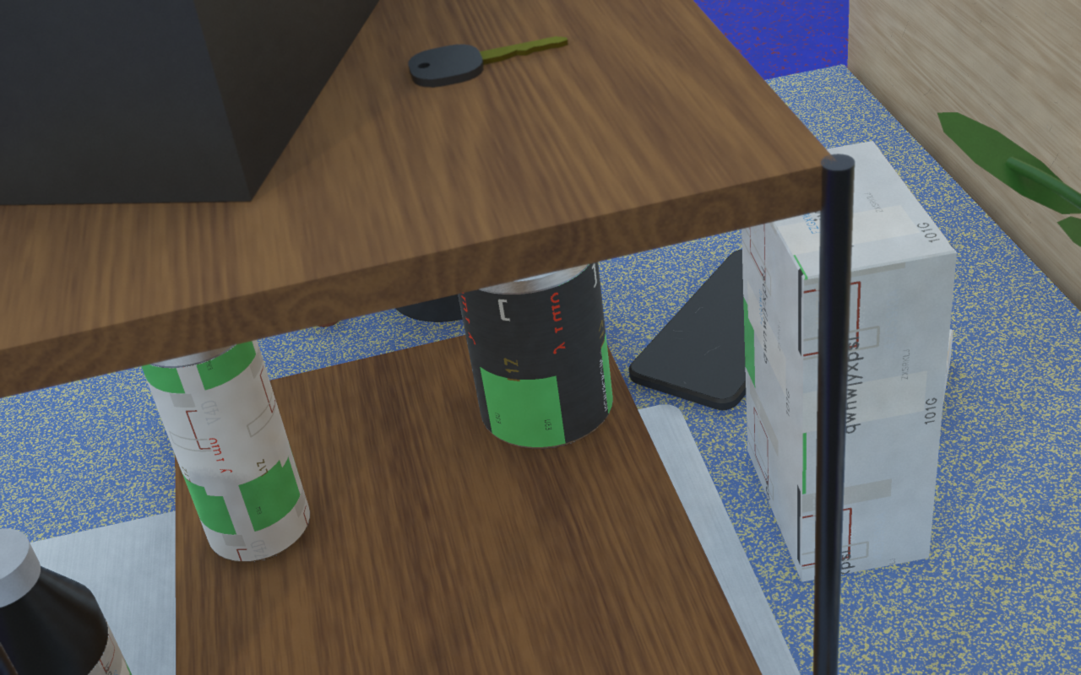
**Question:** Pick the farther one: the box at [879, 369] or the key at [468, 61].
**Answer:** box

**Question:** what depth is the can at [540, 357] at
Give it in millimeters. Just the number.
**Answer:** 655

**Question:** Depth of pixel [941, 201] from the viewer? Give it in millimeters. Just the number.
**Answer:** 870

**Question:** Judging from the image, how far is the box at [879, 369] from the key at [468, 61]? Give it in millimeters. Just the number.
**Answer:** 239

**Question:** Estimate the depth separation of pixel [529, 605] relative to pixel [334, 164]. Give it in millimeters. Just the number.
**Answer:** 240

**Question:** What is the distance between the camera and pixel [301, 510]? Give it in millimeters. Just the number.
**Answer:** 657

